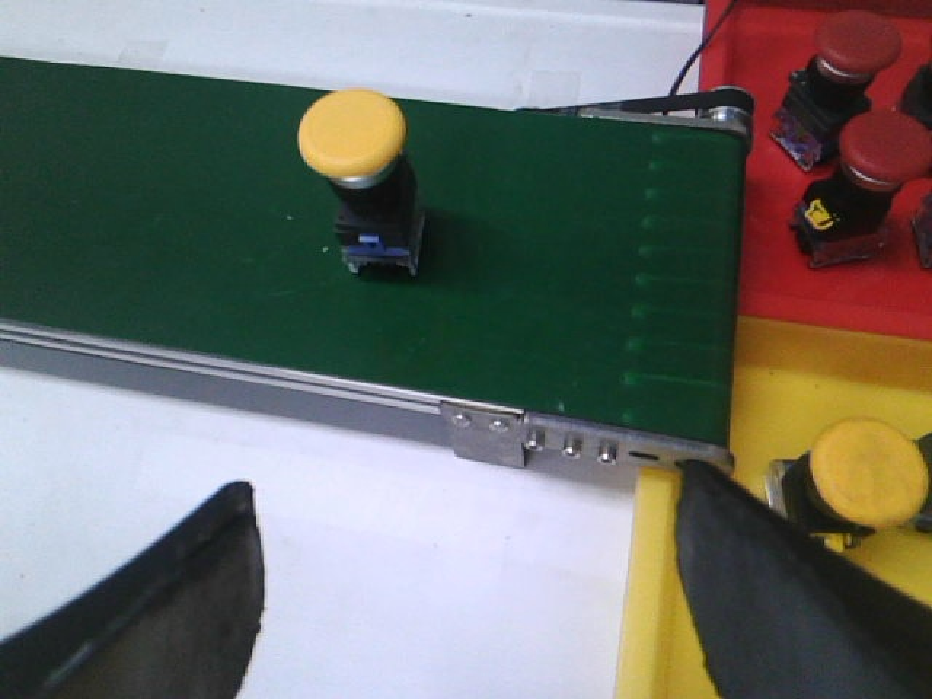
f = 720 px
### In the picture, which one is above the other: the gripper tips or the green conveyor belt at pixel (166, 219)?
the green conveyor belt at pixel (166, 219)

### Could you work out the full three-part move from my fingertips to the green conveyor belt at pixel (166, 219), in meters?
left by 0.142 m, up by 0.003 m, forward by 0.233 m

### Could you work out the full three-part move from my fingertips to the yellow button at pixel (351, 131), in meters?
left by 0.042 m, up by 0.049 m, forward by 0.158 m

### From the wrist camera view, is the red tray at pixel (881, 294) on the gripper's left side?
no

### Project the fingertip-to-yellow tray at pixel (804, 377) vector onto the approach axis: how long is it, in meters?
0.219 m

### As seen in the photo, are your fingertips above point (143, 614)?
yes

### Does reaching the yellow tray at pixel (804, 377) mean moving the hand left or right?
right

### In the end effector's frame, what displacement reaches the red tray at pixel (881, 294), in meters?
right by 0.203 m, down by 0.037 m, forward by 0.246 m

